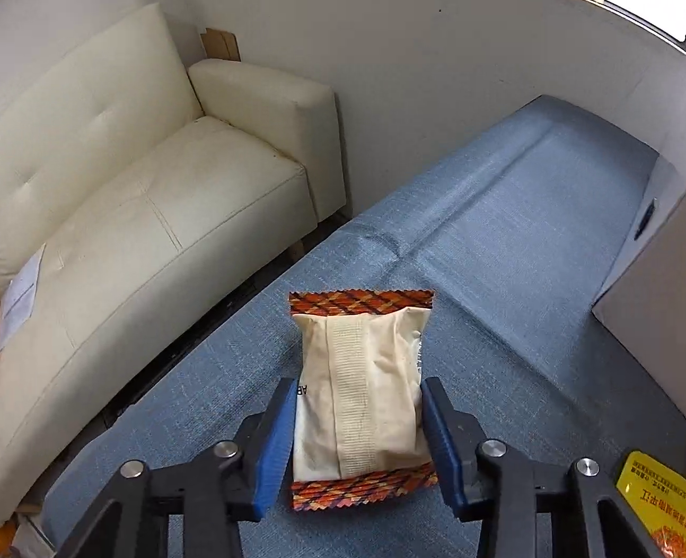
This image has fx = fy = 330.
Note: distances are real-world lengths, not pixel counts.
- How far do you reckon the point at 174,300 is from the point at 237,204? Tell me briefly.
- Around 23.0cm, point to point.
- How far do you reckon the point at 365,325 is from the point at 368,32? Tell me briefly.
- Around 49.6cm, point to point.
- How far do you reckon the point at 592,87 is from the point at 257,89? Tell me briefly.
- Around 62.7cm, point to point.
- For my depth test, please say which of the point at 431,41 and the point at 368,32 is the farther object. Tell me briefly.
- My answer is the point at 368,32.
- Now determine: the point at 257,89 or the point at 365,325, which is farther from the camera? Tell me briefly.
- That would be the point at 257,89.
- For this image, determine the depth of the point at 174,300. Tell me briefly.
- Its depth is about 59.6cm.
